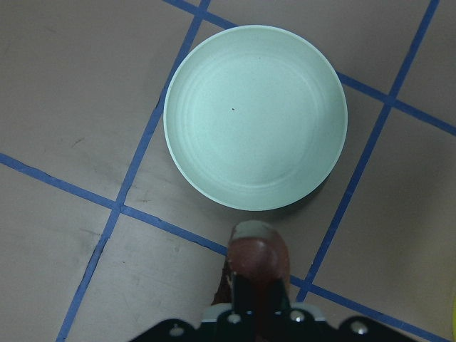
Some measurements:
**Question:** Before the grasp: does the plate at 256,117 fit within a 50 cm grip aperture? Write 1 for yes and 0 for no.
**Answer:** 1

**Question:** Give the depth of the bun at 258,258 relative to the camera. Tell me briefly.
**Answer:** 14.5 cm or so.

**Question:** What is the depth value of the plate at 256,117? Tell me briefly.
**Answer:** It's roughly 37.6 cm from the lens.

